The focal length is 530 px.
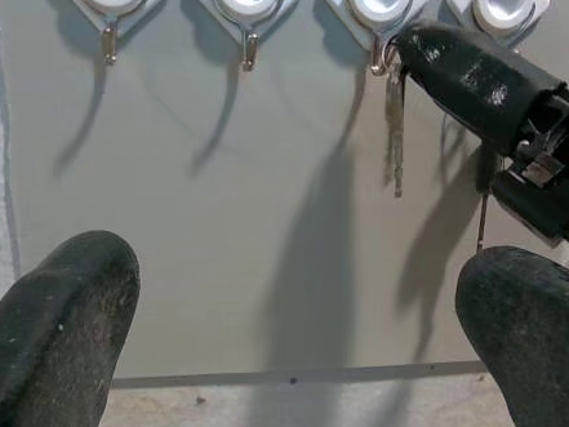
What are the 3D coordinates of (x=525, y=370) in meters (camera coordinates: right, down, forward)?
(0.037, 0.024, 0.081)

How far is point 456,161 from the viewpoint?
0.898 ft

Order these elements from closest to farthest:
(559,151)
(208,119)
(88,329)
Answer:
1. (88,329)
2. (559,151)
3. (208,119)

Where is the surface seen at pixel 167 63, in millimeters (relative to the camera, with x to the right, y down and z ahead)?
(-54, -69, 240)

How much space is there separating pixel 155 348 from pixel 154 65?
144 mm

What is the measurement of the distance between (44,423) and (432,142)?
0.793 ft

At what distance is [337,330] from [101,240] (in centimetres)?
21.2

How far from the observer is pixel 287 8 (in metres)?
0.24

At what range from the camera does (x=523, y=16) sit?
0.25 meters

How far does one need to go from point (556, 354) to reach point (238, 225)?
200 millimetres

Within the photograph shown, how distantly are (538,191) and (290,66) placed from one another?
0.423 feet

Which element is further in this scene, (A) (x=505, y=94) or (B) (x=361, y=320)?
(B) (x=361, y=320)

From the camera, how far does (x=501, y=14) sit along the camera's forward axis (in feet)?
0.83

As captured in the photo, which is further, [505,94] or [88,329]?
[505,94]

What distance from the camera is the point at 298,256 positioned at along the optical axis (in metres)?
0.27

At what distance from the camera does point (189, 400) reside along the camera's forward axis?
0.28 m

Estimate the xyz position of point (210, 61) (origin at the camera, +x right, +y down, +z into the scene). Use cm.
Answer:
(-3.4, -7.1, 24.3)

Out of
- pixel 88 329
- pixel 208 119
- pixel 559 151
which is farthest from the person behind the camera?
pixel 208 119

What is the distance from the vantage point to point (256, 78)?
9.77 inches

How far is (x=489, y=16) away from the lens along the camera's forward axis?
0.25 metres

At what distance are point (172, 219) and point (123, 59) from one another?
0.08 m

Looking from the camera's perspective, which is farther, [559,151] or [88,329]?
[559,151]

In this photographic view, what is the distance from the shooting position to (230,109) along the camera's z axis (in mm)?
250
